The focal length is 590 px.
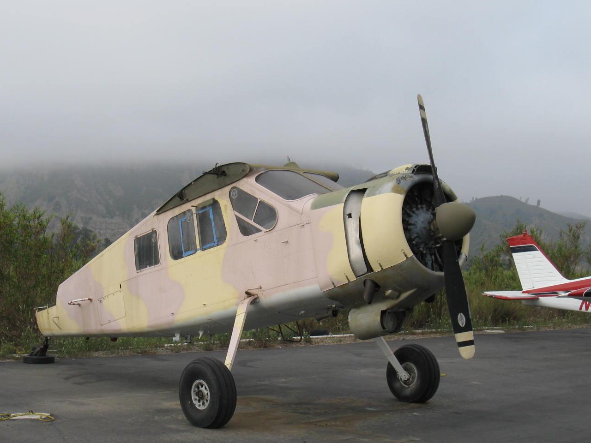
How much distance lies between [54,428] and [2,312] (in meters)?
9.39

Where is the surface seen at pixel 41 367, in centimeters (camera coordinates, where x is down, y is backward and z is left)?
(294, -1153, 510)

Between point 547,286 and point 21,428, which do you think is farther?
point 547,286

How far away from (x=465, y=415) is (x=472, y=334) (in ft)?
5.02

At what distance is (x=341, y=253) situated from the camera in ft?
21.2

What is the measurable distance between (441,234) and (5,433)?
4987 millimetres

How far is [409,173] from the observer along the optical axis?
644cm

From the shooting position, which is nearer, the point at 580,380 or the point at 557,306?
the point at 580,380

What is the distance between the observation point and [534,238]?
30177 mm

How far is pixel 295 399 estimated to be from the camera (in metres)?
8.36

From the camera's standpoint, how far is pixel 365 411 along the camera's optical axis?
24.5ft

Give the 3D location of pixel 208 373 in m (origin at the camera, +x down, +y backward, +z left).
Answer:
(1.67, -6.37, 0.95)

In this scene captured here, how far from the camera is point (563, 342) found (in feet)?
54.9

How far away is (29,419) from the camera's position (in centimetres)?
658

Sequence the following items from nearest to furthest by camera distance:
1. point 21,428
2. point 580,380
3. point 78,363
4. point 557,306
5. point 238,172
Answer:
point 21,428, point 238,172, point 580,380, point 78,363, point 557,306

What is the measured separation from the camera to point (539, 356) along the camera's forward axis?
13.4 m

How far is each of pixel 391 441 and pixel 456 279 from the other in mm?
1833

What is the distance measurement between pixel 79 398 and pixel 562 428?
6.22 meters

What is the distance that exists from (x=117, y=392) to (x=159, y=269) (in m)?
2.05

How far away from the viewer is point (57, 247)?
15883 millimetres

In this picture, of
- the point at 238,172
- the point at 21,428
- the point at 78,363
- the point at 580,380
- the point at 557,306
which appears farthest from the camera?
the point at 557,306

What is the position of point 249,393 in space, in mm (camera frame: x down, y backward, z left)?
(2635, -8902, 711)
